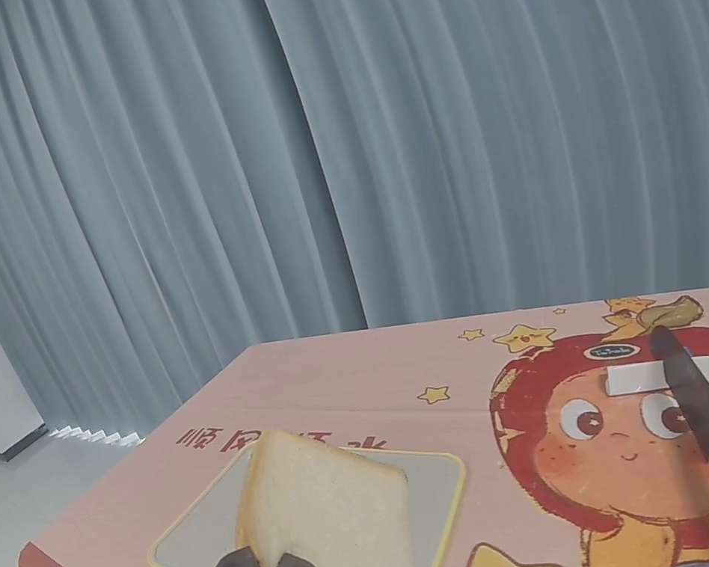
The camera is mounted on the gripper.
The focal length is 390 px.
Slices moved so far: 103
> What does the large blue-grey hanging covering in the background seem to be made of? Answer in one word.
Fabric
> Pick the nearer of the spot at column 475, row 141 and the bread slice at column 348, row 531. Tell me briefly.
the bread slice at column 348, row 531
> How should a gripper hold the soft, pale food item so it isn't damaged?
Grip it gently so that it doesn't get squashed or torn.
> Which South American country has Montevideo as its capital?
Montevideo is the capital of Uruguay.
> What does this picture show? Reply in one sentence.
A slice of white bread is held by dark gripper tips above a pale board with a yellow edge, on a pink table covering printed with a cartoon character and stars, with blue-grey curtains behind.
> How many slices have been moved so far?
So far, 103 slices have been moved.
> Not the pixel distance, the real one: how far is the spot at column 493, row 497 from the bread slice at column 348, row 531? Tell me briefly.
They're about 23.8 cm apart.
> Which one is closer up, the spot at column 13, row 540 or the spot at column 579, row 238? Use a full sentence.
It looks like the spot at column 579, row 238 is nearer.
